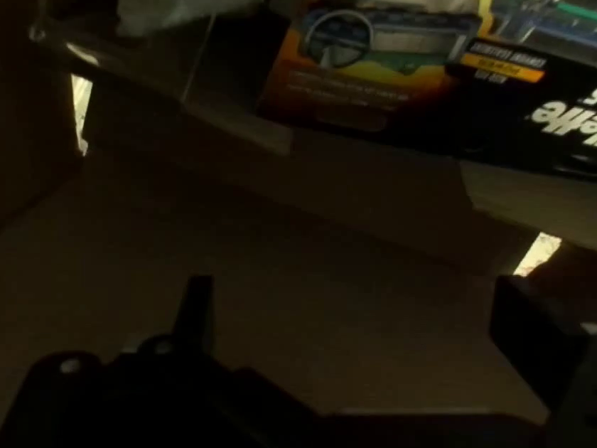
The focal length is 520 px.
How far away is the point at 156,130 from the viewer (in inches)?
11.77

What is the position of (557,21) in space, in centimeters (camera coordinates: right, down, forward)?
(9.2, -7.2, 19.5)

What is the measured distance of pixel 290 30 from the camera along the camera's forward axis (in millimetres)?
187

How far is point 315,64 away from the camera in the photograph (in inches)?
7.85

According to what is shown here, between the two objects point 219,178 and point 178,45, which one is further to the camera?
point 219,178

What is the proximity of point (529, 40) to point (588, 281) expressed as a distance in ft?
0.49

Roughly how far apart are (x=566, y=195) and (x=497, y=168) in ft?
0.11

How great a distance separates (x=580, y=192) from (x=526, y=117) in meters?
0.06

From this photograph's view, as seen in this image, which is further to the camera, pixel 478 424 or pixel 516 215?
pixel 516 215

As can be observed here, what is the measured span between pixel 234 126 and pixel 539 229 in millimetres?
141

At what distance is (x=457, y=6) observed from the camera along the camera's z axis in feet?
0.61

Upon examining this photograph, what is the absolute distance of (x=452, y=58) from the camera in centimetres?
20.3

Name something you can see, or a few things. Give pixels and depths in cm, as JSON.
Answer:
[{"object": "Gillette box", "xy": [490, 103], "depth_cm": 22.4}]

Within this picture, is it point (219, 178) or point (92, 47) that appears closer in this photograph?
point (92, 47)

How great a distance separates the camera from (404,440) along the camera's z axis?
0.297 ft

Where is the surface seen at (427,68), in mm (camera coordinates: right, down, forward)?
(49, -60, 206)

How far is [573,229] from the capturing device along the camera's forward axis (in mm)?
243

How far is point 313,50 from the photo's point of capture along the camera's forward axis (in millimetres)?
194
